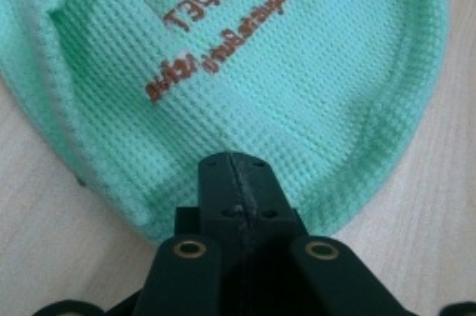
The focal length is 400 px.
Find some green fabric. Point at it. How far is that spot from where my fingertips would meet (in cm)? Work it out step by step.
Where the fingertips would meet: at (229, 187), depth ≈ 11.4 cm
Green fabric: at (309, 102), depth ≈ 10.7 cm
Ahead = object depth - fingertip depth = 10.7 - 11.4 = -0.7 cm
Right of the fingertips ≈ 2.1 cm
Down from the fingertips ≈ -2.3 cm
Total distance = sqrt(ahead^2 + right^2 + down^2) = sqrt((-0.7)^2 + 2.1^2 + (-2.3)^2) = 3.2 cm
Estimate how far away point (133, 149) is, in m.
0.10
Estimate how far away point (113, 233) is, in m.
0.10
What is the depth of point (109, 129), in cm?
9.5
